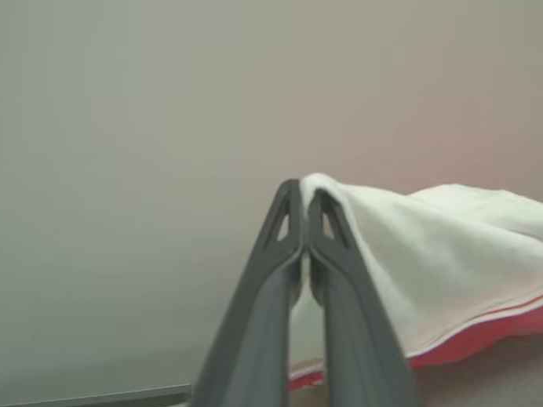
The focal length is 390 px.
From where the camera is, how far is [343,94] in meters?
0.344

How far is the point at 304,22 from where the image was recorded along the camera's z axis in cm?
30.7

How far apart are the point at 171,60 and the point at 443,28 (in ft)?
0.781

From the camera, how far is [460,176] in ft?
1.312

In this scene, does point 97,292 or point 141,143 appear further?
point 97,292

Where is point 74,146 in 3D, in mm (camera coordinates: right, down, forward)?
(-186, -55, 367)

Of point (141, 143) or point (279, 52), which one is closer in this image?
point (279, 52)

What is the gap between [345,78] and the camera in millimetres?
336

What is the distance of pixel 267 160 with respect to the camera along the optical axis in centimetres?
37.7

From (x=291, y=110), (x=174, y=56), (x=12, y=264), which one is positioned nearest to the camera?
(x=174, y=56)

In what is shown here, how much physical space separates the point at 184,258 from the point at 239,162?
134 mm

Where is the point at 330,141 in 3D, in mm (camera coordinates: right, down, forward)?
(58, -61, 370)

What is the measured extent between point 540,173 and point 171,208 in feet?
1.317

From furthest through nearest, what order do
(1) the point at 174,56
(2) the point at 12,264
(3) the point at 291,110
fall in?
(2) the point at 12,264 → (3) the point at 291,110 → (1) the point at 174,56

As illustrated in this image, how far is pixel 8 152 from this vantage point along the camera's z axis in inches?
14.48

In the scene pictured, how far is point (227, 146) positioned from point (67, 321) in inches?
11.58

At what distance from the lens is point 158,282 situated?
45.3 cm

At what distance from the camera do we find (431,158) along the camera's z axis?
0.386 meters

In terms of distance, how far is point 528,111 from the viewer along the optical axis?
36.4 cm

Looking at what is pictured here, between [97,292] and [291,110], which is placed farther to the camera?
[97,292]

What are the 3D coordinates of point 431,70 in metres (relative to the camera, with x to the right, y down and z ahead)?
(0.147, -0.123, 0.336)

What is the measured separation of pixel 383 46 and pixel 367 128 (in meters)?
0.078

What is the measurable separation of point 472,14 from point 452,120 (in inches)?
3.91
